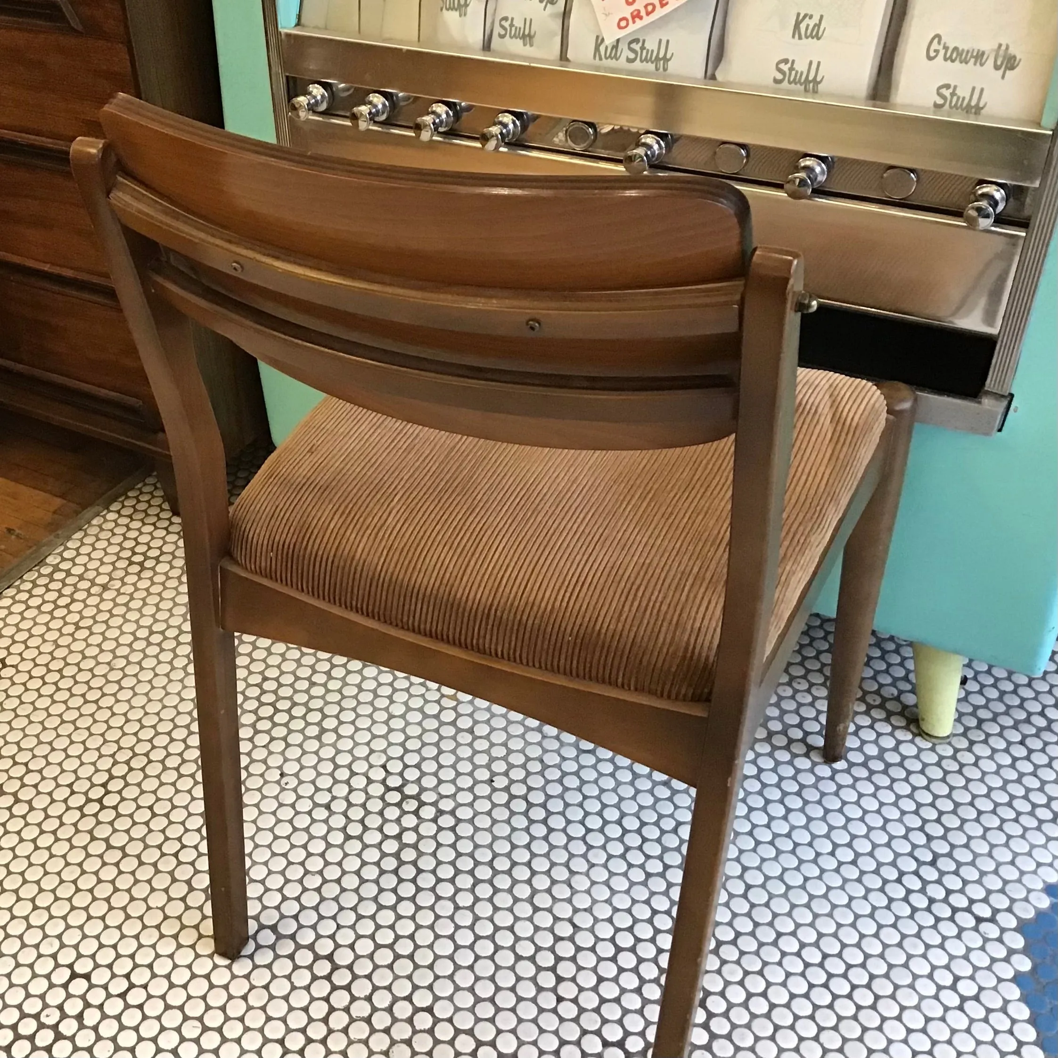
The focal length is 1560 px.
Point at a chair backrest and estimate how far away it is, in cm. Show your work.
Position in the image: (451, 281)
Opposite edges: (75, 159), (779, 339)
Apparent span = √((779 - 75)² + (339 - 159)²) = 727 px
Physical span ≈ 46.4 cm
Depth = focal length × physical span / apparent span = 1560 × 46.4 / 727 = 99.6 cm
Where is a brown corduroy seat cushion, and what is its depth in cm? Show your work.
Position in the image: (543, 534)
Opposite edges: (231, 540), (828, 534)
Apparent span = √((828 - 231)² + (540 - 534)²) = 597 px
Physical span ≈ 47.5 cm
Depth = focal length × physical span / apparent span = 1560 × 47.5 / 597 = 124.1 cm
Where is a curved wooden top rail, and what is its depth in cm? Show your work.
Position in the image: (439, 212)
Opposite edges: (122, 169), (746, 254)
Apparent span = √((746 - 122)² + (254 - 169)²) = 630 px
Physical span ≈ 38.5 cm
Depth = focal length × physical span / apparent span = 1560 × 38.5 / 630 = 95.3 cm
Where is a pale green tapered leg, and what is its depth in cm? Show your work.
Position in the image: (936, 689)
Opposite edges: (934, 646), (938, 737)
Apparent span = √((938 - 934)² + (737 - 646)²) = 91 px
Physical span ≈ 10.0 cm
Depth = focal length × physical span / apparent span = 1560 × 10.0 / 91 = 171.4 cm
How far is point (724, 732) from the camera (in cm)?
115.1
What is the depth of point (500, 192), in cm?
92.7
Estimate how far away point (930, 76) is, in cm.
133.9
